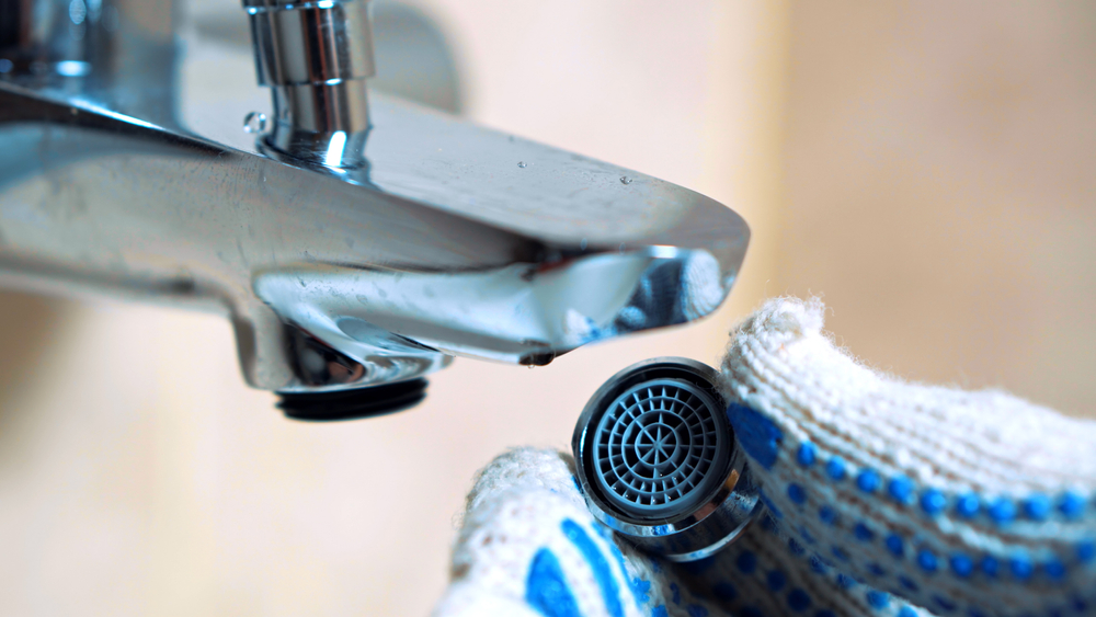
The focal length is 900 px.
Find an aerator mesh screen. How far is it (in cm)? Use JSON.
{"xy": [659, 448], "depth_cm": 13.0}
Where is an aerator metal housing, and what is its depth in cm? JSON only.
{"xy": [665, 460], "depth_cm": 13.0}
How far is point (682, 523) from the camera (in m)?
0.129
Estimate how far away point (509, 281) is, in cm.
10.6
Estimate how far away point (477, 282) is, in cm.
10.9
